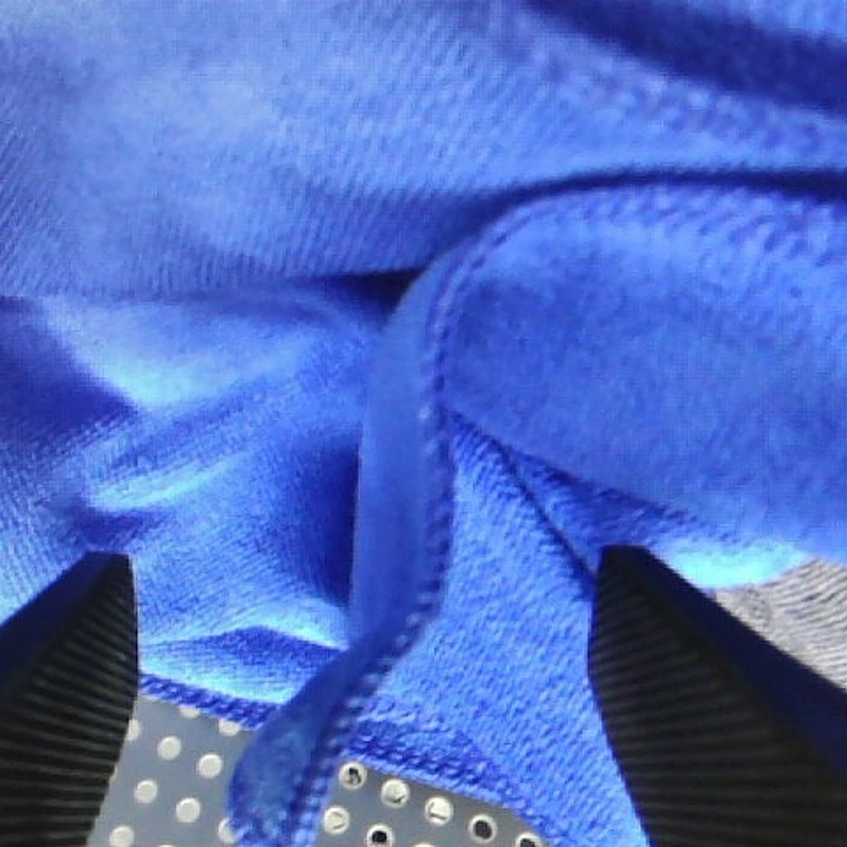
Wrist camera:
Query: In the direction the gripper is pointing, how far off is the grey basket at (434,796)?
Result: The gripper's remaining advance to be level with the grey basket at (434,796) is 4.9 centimeters.
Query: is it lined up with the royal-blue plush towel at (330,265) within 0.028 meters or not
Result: No
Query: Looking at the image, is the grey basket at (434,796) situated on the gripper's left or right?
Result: To bring the tool in line with the grey basket at (434,796), nudge it right.
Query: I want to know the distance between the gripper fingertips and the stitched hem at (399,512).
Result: The gap between the jaw tips and the stitched hem at (399,512) is about 2.5 centimeters.
